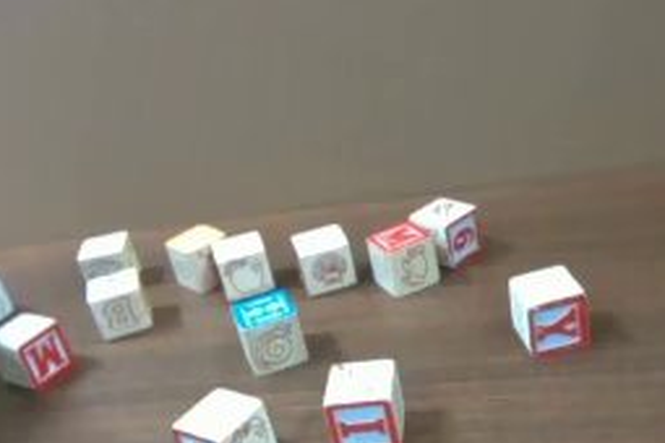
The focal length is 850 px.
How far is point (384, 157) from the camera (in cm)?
59.5
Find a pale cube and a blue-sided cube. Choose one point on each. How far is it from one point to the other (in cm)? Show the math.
Pale cube: at (546, 295), depth ≈ 40.2 cm
Blue-sided cube: at (267, 316), depth ≈ 43.2 cm
Difference across the image ≈ 13.7 cm
Depth difference = 43.2 - 40.2 = 3.0 cm
Distance = √(difference across the image² + depth difference²) = √(13.7² + 3.0²) = 14.0 cm
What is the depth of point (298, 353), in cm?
44.4
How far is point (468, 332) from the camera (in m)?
0.443
